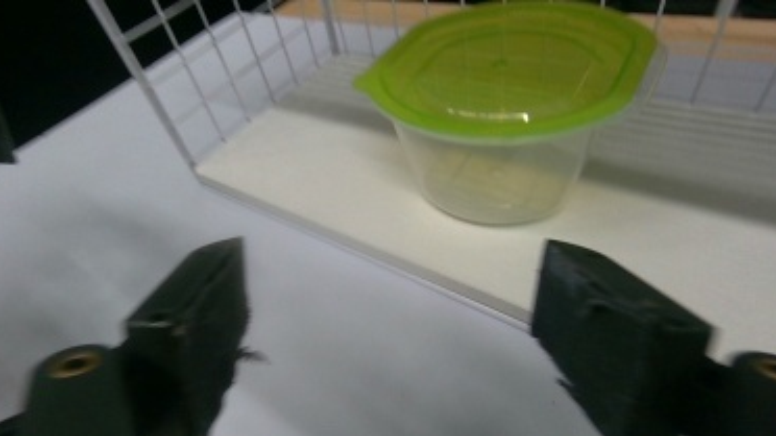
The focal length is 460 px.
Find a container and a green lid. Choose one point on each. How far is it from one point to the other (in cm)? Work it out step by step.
Container: at (560, 78), depth ≈ 17.5 cm
Green lid: at (507, 71), depth ≈ 18.6 cm
Offset in the image plane ≈ 1.8 cm
Depth offset = 18.6 − 17.5 = 1.1 cm
Straight-line distance = √(offset in the image plane² + depth offset²) = √(1.8² + 1.1²) = 2.1 cm
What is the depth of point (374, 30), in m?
0.387
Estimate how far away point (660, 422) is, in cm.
6.7
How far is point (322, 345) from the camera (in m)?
0.200
